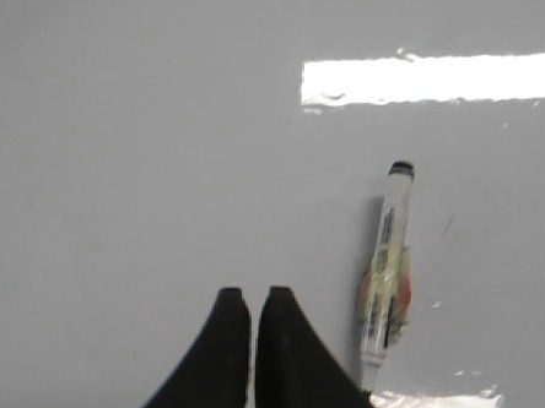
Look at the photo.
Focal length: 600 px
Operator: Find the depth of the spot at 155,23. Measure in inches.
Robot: around 16.6 in
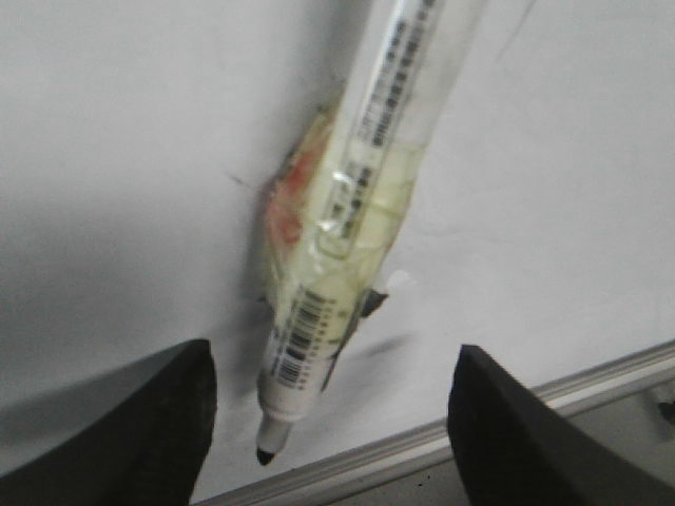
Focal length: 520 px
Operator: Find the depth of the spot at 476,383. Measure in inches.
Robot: around 3.9 in
